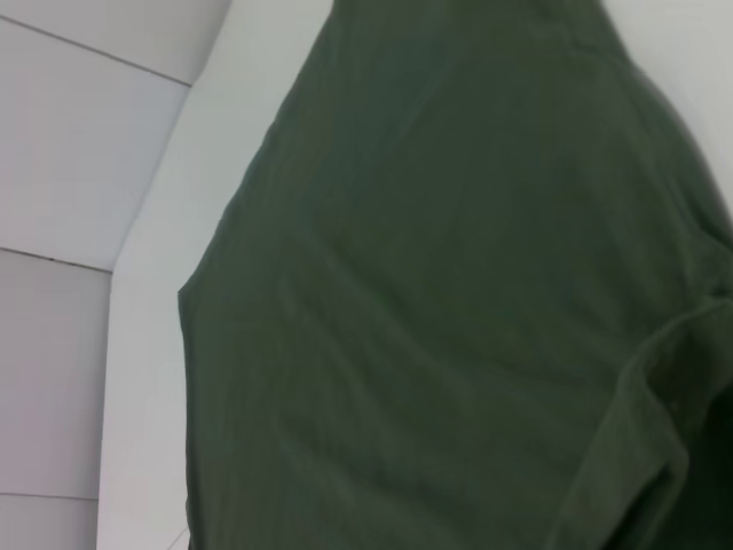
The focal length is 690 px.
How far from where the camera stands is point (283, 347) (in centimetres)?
50.6

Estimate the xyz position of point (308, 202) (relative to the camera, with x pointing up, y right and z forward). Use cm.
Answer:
(5.6, -4.8, 52.1)

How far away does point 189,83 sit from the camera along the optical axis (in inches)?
36.96

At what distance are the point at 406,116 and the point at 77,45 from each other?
24.32 inches

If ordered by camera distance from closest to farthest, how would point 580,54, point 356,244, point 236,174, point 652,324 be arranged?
point 652,324, point 580,54, point 356,244, point 236,174

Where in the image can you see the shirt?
(458, 287)

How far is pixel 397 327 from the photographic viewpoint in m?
0.378

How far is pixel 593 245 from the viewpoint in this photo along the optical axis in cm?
26.9

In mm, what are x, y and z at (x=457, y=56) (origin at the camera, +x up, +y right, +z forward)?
(121, 47, 384)

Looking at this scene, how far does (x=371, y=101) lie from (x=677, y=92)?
242 mm

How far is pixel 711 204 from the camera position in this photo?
23.0cm

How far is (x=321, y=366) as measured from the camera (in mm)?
447

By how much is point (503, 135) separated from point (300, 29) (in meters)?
0.351

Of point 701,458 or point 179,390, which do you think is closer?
point 701,458

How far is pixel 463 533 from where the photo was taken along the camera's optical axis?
299mm

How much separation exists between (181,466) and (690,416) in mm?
548

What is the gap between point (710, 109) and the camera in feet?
0.793

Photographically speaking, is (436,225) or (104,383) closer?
(436,225)
